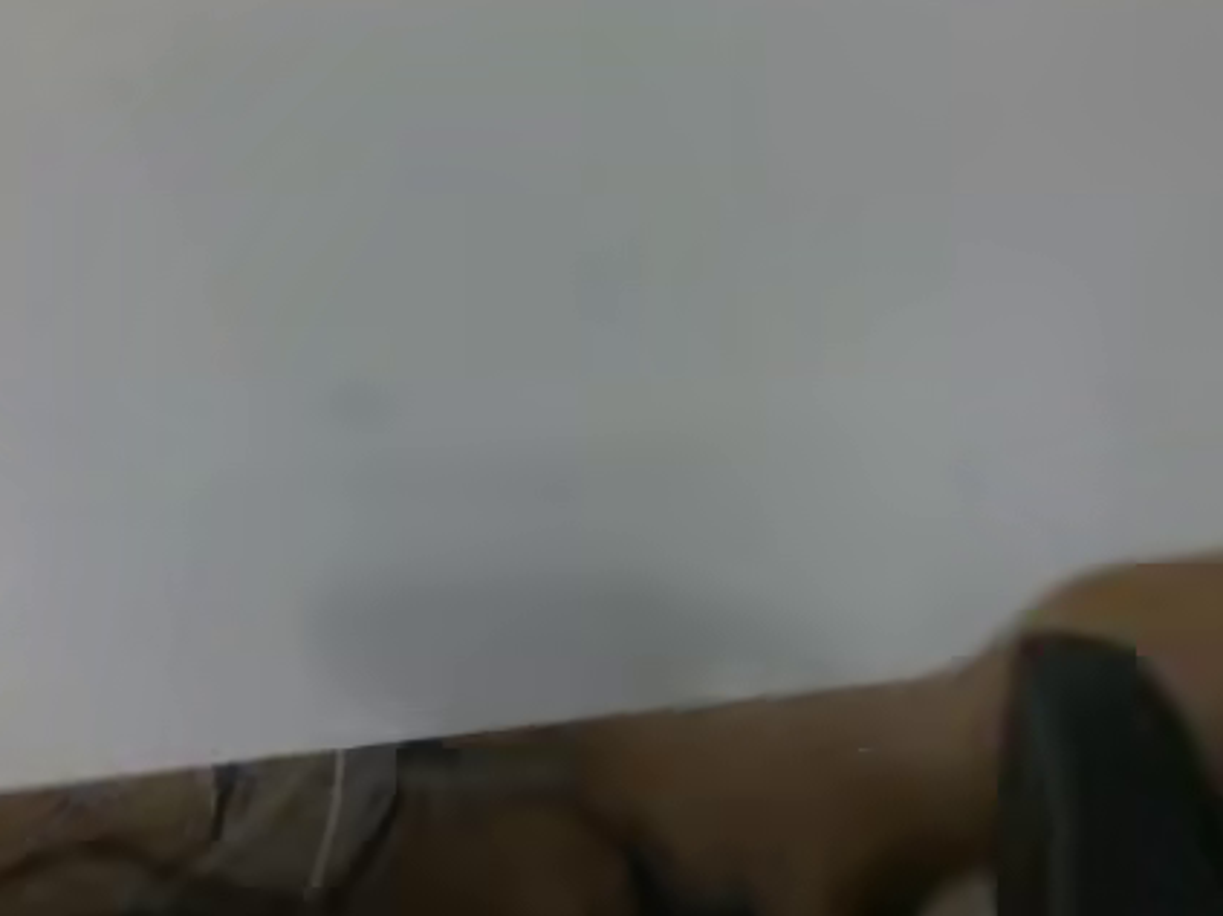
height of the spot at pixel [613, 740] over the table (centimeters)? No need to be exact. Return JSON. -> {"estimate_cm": 0}
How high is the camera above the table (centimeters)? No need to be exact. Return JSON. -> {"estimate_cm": 51}
